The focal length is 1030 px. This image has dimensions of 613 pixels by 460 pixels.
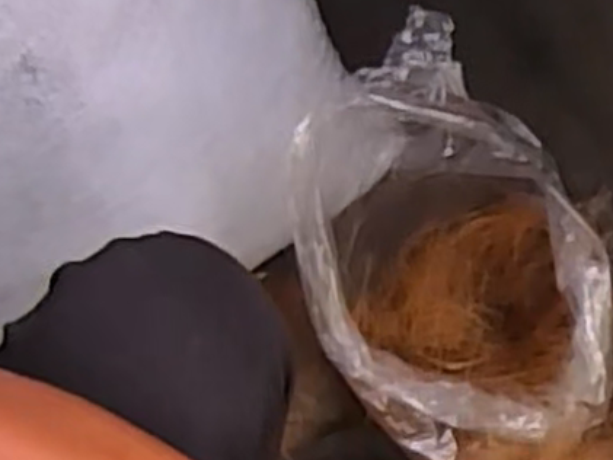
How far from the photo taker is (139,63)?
71.1 centimetres

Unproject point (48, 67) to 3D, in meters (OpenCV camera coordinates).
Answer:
(-0.168, -0.106, 0.681)

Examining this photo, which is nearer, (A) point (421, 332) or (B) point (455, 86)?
(B) point (455, 86)

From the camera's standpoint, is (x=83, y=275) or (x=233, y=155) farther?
(x=233, y=155)

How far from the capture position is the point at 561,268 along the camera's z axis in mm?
675

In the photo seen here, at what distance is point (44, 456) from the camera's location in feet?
1.141

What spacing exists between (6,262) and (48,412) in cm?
39.1

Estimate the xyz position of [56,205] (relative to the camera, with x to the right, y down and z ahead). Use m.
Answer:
(-0.171, -0.016, 0.714)

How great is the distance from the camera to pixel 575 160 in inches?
34.65

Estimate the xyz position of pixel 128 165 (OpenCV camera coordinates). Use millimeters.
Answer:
(-120, -44, 704)

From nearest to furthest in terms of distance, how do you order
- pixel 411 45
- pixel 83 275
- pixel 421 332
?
pixel 83 275
pixel 411 45
pixel 421 332

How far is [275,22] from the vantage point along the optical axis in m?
0.786

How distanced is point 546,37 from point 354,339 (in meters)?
0.351

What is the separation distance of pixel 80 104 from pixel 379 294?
0.280 m

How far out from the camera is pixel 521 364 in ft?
2.420

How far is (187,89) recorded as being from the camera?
28.99 inches

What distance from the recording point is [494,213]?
0.818 meters

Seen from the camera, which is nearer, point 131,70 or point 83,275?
point 83,275

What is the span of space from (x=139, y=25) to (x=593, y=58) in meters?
0.376

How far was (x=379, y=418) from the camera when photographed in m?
0.738

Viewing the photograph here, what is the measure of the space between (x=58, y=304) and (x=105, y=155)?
29.3 centimetres

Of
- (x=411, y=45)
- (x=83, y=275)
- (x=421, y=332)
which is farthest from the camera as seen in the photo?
(x=421, y=332)

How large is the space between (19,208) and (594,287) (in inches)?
15.35
